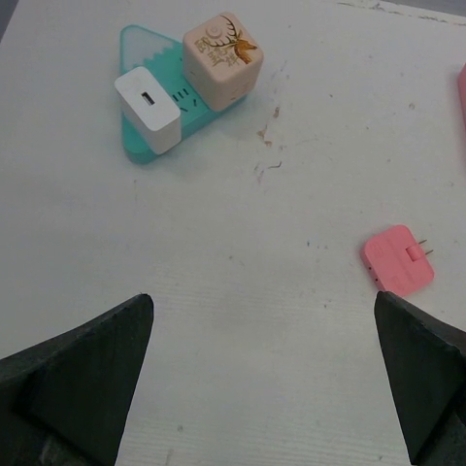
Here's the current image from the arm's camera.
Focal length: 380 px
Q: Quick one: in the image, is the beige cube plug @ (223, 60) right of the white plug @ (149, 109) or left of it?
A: Right
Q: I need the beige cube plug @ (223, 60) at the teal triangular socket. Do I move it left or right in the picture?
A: Left
